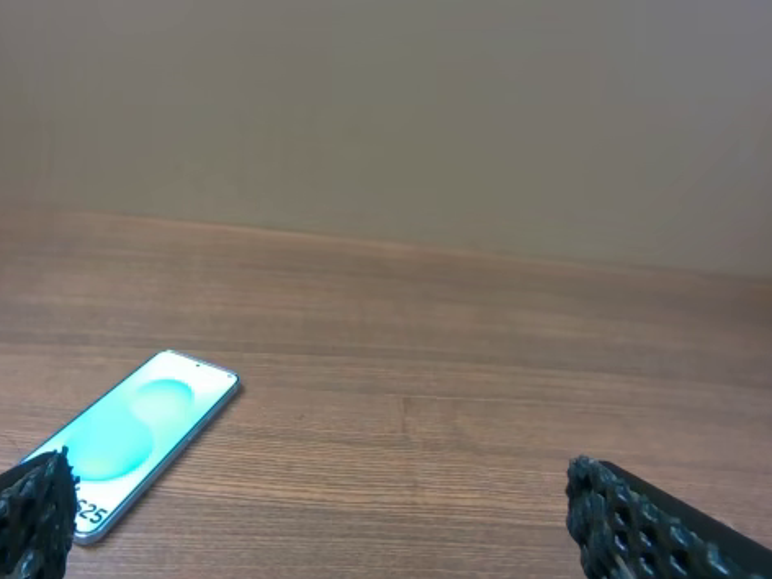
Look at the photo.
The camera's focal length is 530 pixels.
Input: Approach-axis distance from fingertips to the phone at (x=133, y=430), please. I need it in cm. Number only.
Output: 18.1
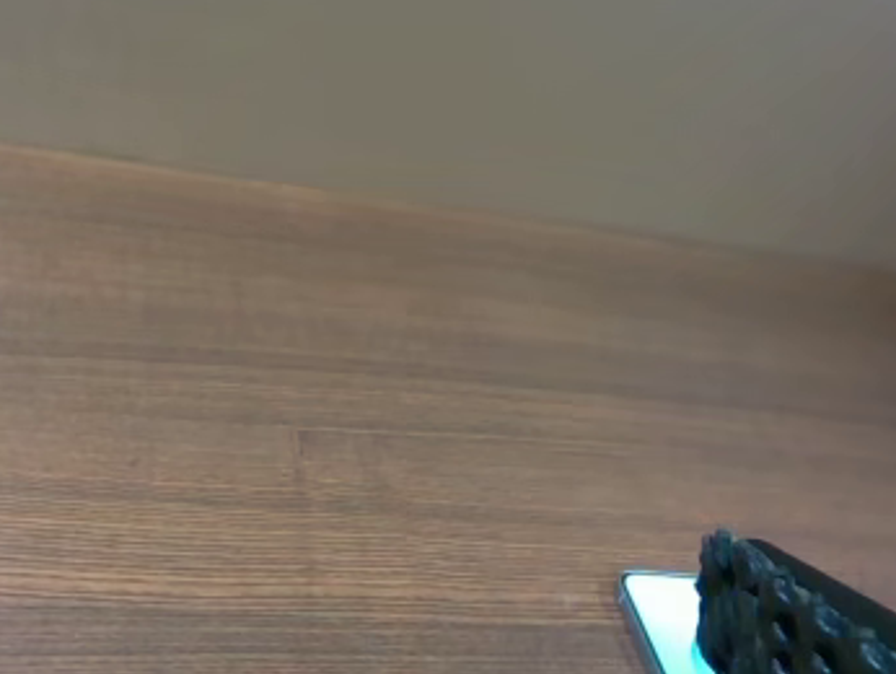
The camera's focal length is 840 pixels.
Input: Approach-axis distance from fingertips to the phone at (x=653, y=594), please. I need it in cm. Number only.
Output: 17.5
